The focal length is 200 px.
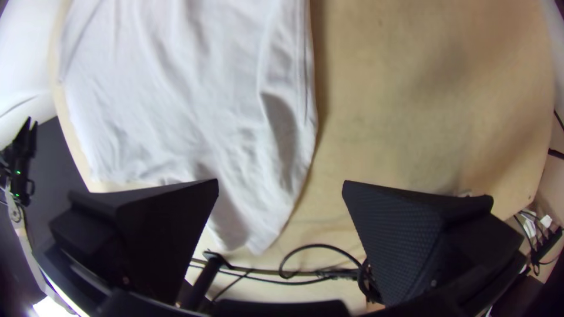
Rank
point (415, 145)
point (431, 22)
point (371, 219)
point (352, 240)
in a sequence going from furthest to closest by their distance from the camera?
1. point (352, 240)
2. point (415, 145)
3. point (431, 22)
4. point (371, 219)

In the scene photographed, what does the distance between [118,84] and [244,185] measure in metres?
0.227

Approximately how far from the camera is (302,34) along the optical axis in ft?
0.460

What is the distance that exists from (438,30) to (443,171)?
0.432 ft

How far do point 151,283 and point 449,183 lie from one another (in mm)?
245

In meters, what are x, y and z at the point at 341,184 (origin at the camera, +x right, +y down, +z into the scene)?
(0.057, 0.048, 0.183)

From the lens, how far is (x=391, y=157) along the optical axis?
16.0 cm

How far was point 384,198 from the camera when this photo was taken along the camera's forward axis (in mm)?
68

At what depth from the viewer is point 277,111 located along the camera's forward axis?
0.555ft

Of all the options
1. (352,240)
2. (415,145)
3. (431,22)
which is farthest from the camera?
(352,240)

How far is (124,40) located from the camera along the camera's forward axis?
18.0cm

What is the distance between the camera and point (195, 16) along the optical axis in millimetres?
152

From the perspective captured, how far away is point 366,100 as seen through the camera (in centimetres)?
14.8

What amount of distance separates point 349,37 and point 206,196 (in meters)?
0.141

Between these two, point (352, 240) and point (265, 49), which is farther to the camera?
point (352, 240)

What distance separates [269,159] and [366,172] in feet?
0.301

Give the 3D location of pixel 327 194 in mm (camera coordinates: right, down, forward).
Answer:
(46, 60, 191)

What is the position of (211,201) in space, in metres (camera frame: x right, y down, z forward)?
(-0.036, 0.035, 0.097)

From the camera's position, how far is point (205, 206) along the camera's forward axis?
91 millimetres

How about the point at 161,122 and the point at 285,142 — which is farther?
the point at 161,122

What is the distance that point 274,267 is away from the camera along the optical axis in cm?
27.2

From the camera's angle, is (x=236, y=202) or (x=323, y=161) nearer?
(x=323, y=161)

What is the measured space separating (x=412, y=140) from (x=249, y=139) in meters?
0.149
